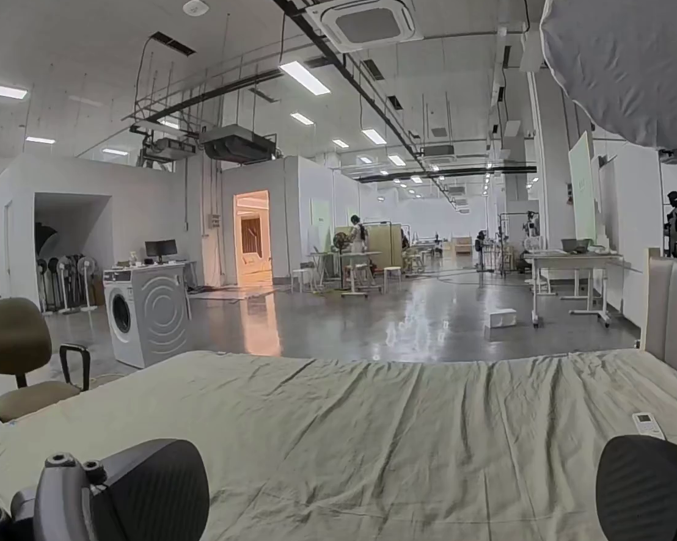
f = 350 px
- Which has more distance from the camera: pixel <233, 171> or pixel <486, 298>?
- pixel <233, 171>
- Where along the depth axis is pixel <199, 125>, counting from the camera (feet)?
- 24.6 ft
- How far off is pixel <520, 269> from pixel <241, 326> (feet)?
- 18.8 ft
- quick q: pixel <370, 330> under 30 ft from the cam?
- yes
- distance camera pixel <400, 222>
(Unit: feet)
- 25.7 ft
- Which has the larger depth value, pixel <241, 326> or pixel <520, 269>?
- pixel <520, 269>
